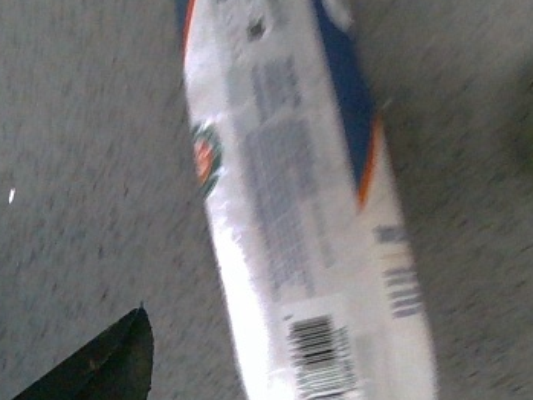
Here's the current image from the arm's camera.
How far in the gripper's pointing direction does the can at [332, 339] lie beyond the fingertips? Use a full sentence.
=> The axial distance from the jaws to the can is 7.6cm.
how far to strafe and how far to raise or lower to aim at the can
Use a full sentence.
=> In the plane at right angles to the fingers, the tool must move to align with the can by 1.2cm left and 7.4cm down.
